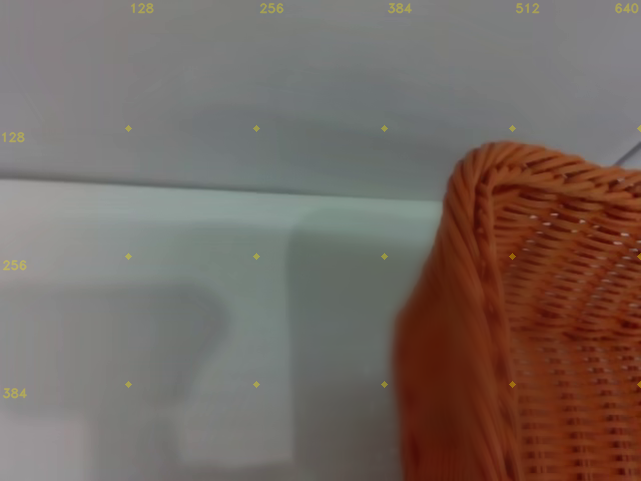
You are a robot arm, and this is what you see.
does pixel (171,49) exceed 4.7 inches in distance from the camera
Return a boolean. true
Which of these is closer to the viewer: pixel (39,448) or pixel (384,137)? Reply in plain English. Pixel (39,448), by the look of it.
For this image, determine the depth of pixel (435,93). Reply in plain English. It's about 11.2 inches away.
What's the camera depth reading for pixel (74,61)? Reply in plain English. Approximately 9.1 inches.
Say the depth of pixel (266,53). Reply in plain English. 9.6 inches or so.
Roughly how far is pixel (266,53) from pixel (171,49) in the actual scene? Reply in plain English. Roughly 1.5 inches in a straight line.
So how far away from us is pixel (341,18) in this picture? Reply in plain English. Roughly 9.2 inches.
